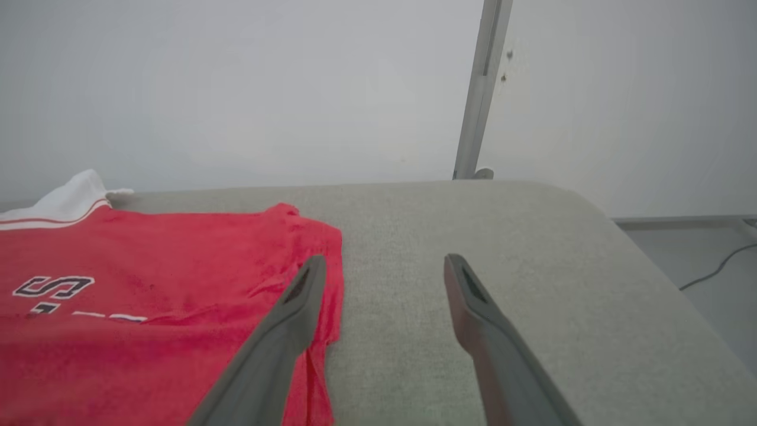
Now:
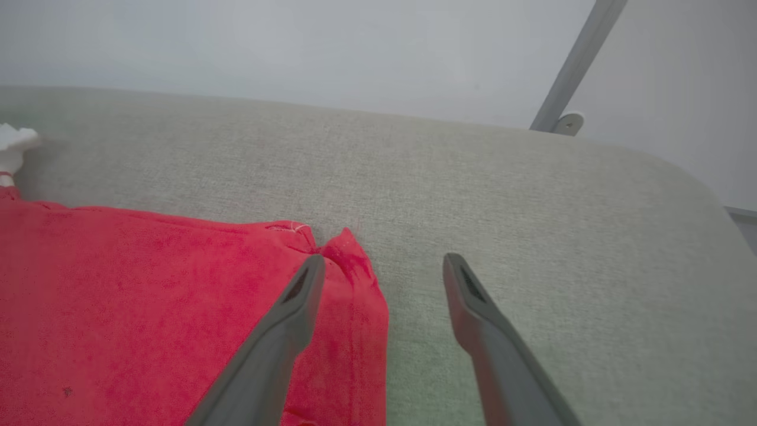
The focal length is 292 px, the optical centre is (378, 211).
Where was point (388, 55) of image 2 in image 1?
[334, 145]
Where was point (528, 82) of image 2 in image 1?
[440, 150]
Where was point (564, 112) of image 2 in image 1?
[477, 168]
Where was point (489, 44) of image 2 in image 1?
[405, 128]
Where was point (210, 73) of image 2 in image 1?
[189, 175]
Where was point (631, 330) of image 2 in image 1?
[524, 286]
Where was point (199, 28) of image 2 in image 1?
[181, 141]
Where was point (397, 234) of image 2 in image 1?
[353, 252]
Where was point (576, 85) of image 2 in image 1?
[479, 147]
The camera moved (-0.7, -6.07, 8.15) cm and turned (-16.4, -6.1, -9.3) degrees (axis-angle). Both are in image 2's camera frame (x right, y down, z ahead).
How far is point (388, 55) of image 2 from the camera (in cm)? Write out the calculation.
Match in image 1: (334, 145)
Lens distortion: small
Without the rotation = (334, 145) rotated by (16.4, 6.1, 9.3) degrees = (382, 45)
Disparity in y = 45 - 55 = -10 px
Pixels from centre = 45 - 211 = -166 px
Depth = (focal length * move down - pixels from centre * move ahead) / disparity = (292 * (-6.07) - (-166) * 8.15) / (-10) = (-1772.44 - (-1352.9)) / (-10) = -419.54 / (-10) = 42.0 cm
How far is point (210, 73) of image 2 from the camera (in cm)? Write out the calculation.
Match in image 1: (189, 175)
Lens distortion: small
Without the rotation = (189, 175) rotated by (16.4, 6.1, 9.3) degrees = (231, 60)
Disparity in x = 231 - 210 = 21 px
Pixels from centre = 231 - 378 = -147 px
Depth = (focal length * move right - pixels from centre * move ahead) / disparity = (292 * (-0.7) - (-147) * 8.15) / 21 = (-204.4 - (-1198.05)) / 21 = 993.65 / 21 = 47.3 cm
